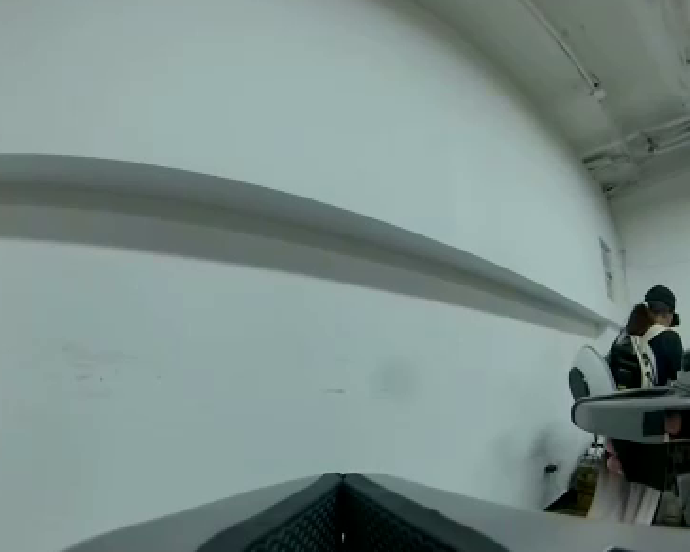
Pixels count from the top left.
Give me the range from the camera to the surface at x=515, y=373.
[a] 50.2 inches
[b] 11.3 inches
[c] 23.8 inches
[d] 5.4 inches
a
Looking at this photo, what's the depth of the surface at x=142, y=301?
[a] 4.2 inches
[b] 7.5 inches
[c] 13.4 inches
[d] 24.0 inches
d
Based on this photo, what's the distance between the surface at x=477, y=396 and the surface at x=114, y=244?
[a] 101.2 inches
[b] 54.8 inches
b
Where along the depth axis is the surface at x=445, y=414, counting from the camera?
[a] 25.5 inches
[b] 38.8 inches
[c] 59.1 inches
b
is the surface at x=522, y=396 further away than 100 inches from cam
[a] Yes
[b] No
b
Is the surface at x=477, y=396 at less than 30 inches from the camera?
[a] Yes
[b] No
b
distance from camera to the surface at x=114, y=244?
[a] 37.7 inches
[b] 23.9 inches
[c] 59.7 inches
b
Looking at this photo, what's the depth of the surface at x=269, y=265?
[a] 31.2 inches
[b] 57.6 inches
a
